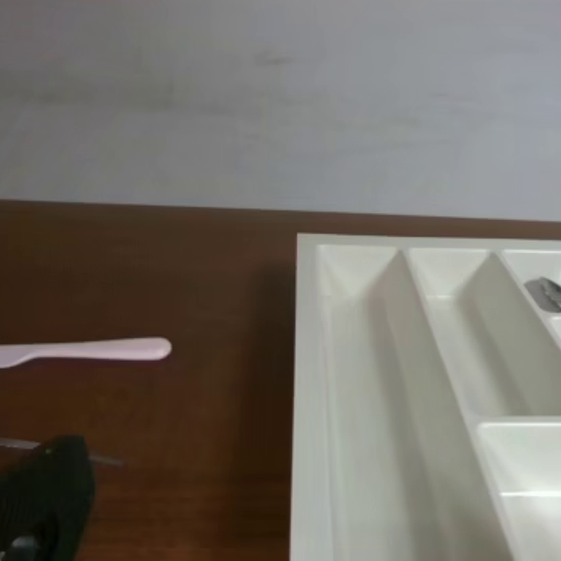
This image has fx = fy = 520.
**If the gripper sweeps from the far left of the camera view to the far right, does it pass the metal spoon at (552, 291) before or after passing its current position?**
After.

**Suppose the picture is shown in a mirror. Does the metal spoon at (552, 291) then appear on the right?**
No.

